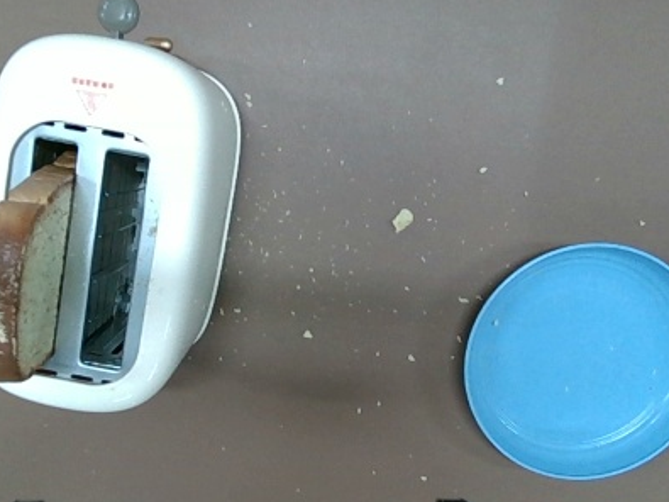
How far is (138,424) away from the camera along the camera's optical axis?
552 millimetres

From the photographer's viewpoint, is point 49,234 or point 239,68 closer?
point 49,234

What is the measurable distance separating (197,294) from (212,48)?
0.204 metres

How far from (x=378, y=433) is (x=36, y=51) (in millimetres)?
395

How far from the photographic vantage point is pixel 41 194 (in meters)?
0.326

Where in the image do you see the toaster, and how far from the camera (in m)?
(112, 241), 0.420 m

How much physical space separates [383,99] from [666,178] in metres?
0.235

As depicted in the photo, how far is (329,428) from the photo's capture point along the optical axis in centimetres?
56.0

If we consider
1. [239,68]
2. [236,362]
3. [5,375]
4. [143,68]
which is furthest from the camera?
[236,362]

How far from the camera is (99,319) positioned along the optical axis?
42.0cm

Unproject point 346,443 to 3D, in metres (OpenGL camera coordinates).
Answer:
(0.010, -0.165, -0.563)

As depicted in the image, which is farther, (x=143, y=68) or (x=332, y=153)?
(x=332, y=153)

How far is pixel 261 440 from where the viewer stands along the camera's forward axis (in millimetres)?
559

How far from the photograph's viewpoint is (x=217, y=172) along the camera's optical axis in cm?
41.0

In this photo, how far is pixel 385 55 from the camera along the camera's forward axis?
51.5 cm

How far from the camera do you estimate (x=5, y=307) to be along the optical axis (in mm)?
298

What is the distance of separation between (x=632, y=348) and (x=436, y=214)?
0.198 m

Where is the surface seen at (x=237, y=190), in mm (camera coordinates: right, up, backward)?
(-78, 48, -525)
